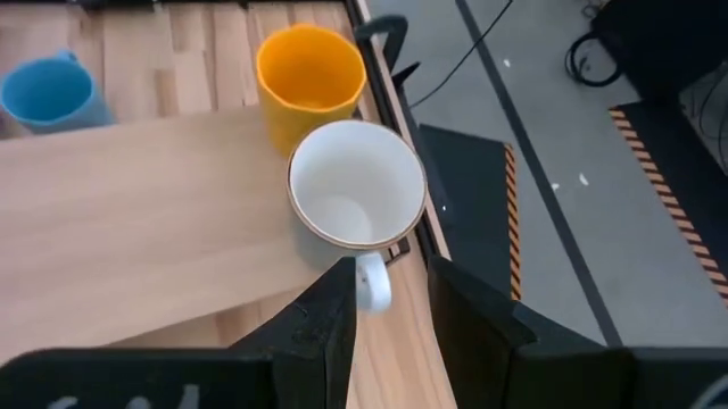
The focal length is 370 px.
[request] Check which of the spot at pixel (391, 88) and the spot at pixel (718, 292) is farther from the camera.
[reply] the spot at pixel (718, 292)
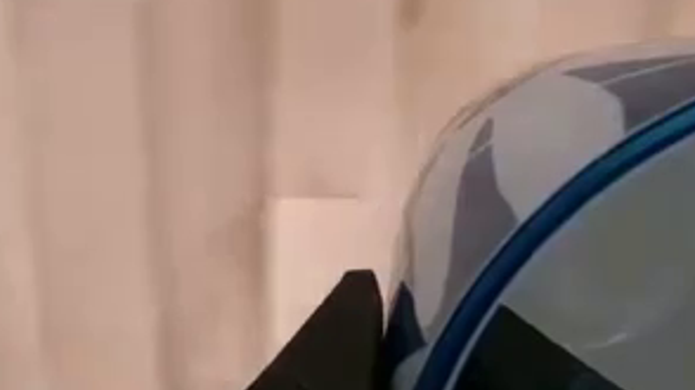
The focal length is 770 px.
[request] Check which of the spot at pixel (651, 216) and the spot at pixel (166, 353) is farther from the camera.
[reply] the spot at pixel (166, 353)
